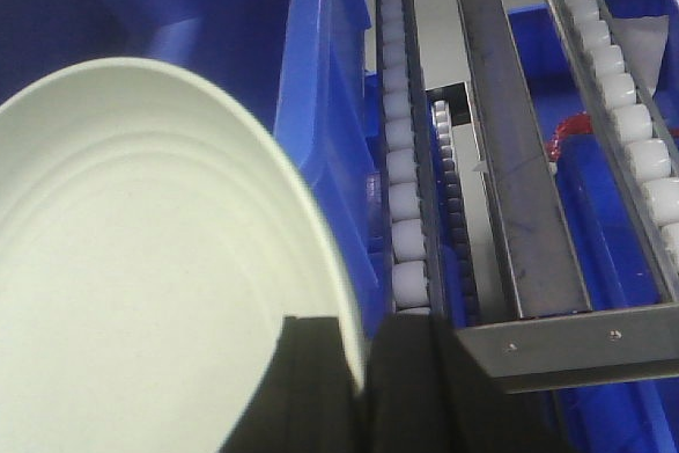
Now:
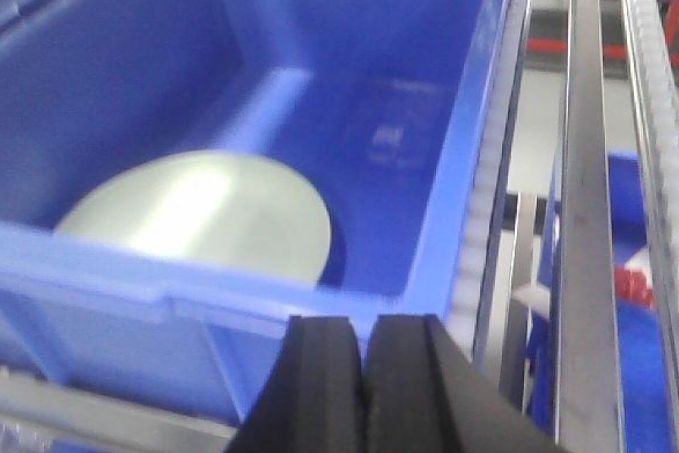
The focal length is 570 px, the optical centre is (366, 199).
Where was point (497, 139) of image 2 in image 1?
[397, 15]
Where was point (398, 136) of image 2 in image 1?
hidden
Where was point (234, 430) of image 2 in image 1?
hidden
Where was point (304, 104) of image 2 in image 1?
[200, 49]
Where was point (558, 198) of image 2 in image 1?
[464, 46]
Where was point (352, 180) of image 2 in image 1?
[266, 102]
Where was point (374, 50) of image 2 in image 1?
out of view
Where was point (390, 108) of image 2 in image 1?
[284, 22]
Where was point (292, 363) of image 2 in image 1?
on the gripper
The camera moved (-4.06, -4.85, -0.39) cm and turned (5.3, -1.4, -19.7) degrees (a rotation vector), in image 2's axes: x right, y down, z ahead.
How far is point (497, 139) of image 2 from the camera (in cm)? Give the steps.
Same point in image 1: (397, 15)
Lens distortion: small
Corrected for the turn = (397, 15) rotated by (-5.3, 1.4, 19.7) degrees = (460, 93)
Disparity in y = 93 - 139 = -46 px
Pixels from centre = 93 - 199 = -106 px
Depth = (focal length × move down - pixels from centre × move ahead) / disparity = (570 × (-4.85) - (-106) × (-0.39)) / (-46) = (-2764.5 - 41.34) / (-46) = -2805.84 / (-46) = 61.0 cm
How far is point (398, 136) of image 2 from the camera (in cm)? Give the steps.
Same point in image 1: hidden, so can't triangulate
Depth by eye ≈ 60.5 cm
